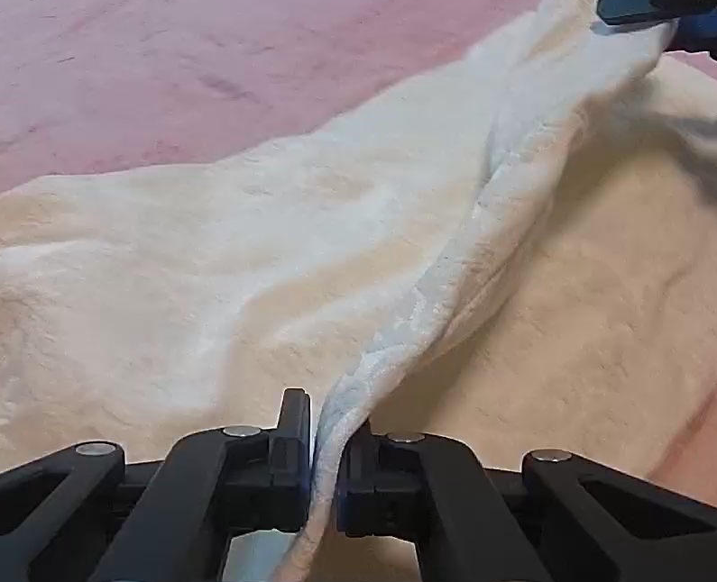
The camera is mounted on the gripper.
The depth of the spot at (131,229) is 23 centimeters.
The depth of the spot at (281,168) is 28 centimeters.
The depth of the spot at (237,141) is 31 centimeters.
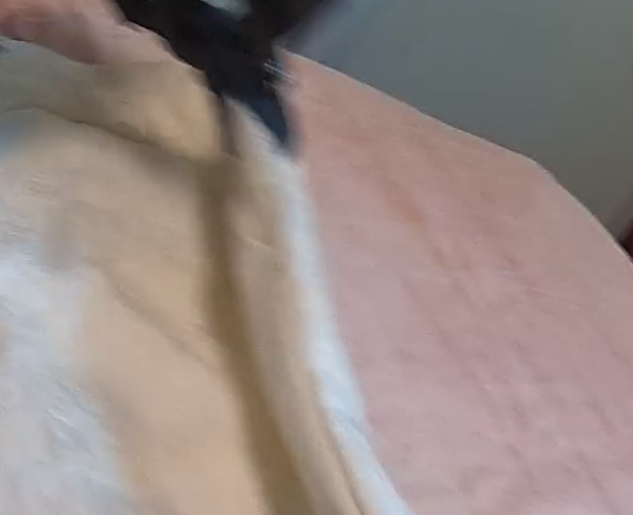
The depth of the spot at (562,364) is 37 centimeters.
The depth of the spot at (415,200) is 43 centimeters.
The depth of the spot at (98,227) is 25 centimeters.
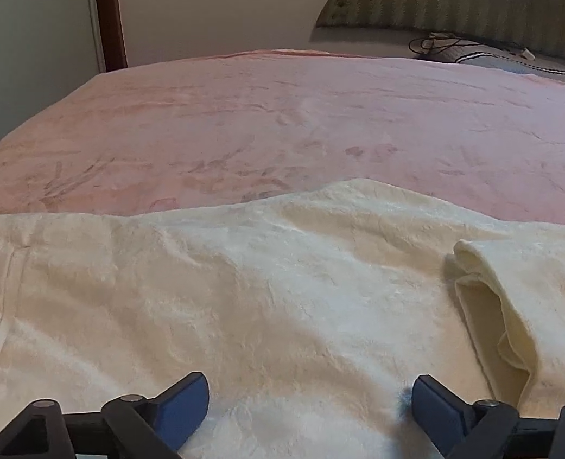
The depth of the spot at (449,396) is 11 centimeters.
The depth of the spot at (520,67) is 95 centimeters.
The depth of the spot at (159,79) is 57 centimeters.
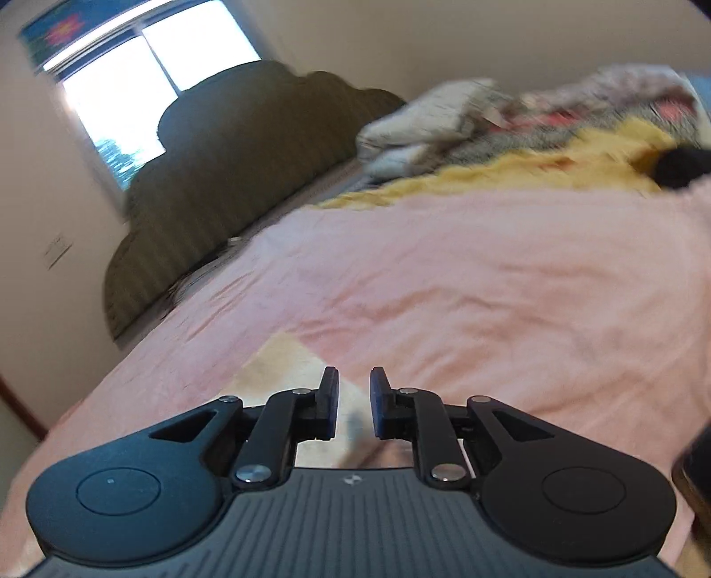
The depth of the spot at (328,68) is 169 centimeters.
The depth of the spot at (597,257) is 20 centimeters.
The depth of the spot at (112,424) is 45 centimeters.
